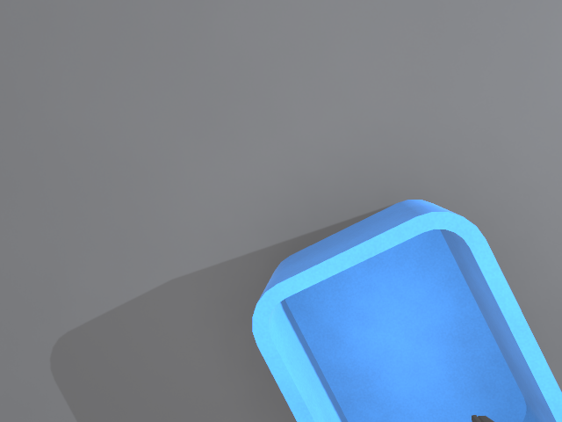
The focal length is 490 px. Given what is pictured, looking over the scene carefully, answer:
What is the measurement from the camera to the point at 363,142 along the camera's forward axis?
17.9 centimetres

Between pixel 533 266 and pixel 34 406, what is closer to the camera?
pixel 533 266

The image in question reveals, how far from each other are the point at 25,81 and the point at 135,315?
10.2cm

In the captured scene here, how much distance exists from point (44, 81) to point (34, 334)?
0.103 metres

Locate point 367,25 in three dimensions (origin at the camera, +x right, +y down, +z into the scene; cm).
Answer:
(3.1, -6.6, 17.5)

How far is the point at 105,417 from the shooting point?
7.95 inches

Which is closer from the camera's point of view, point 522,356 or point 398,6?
point 522,356

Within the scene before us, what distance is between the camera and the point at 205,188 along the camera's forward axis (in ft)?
0.615

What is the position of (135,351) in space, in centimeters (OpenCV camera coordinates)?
(-5.9, 5.7, 19.7)

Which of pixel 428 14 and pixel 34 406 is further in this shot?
pixel 34 406

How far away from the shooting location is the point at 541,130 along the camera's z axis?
0.172 m

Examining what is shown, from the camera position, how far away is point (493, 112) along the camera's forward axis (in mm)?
173

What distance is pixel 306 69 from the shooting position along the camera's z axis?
0.179m

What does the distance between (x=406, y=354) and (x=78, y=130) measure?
0.152 m

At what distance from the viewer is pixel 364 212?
0.596 ft

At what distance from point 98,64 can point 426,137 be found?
12.7 cm

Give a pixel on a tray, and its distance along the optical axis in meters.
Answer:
(402, 326), 0.182 meters

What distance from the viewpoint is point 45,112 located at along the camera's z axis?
0.191m
